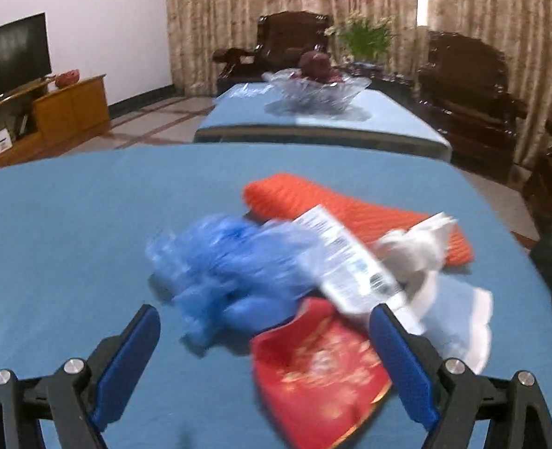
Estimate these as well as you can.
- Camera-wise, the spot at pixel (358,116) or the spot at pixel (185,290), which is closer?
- the spot at pixel (185,290)
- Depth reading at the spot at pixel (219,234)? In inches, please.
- about 7.5 in
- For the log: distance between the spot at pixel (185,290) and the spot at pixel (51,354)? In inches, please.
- about 5.3 in
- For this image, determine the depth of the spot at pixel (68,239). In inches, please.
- about 11.1 in
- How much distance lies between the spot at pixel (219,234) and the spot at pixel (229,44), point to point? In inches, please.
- about 134.6 in
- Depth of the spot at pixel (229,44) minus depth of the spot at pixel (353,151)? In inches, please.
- about 93.5 in
